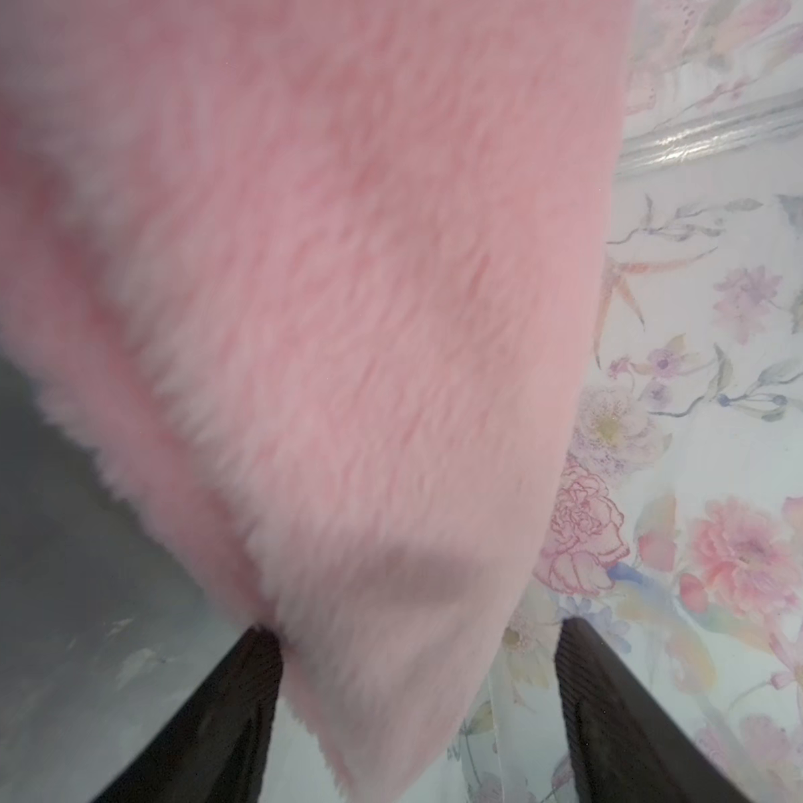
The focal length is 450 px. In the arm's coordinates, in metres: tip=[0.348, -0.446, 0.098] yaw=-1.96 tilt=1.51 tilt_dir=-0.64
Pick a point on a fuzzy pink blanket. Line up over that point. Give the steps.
Fuzzy pink blanket: pixel (261, 215)
Where the gripper would land: (93, 683)
Offset right in the picture ~ -0.083 m, after correcting for the viewing angle (in raw pixels, the point is right of the landing spot)
Offset up in the picture ~ 0.011 m
Picture right, in the arm's axes = (cos(yaw), sin(yaw)) = (cos(-1.96), sin(-1.96)) = (-0.379, -0.925)
Picture up, in the arm's axes = (-sin(yaw), cos(yaw)) = (0.925, -0.379)
Move = offset right * picture right + offset up * picture up = -0.083 * (-0.379, -0.925) + 0.011 * (0.925, -0.379) = (0.042, 0.073) m
Target = tip + move = (0.348, -0.446) + (0.042, 0.073) = (0.390, -0.373) m
Length of the move = sqrt(0.042**2 + 0.073**2) = 0.084 m
Lined up to begin with (within 0.02 m)? 0.084 >= 0.02, so no
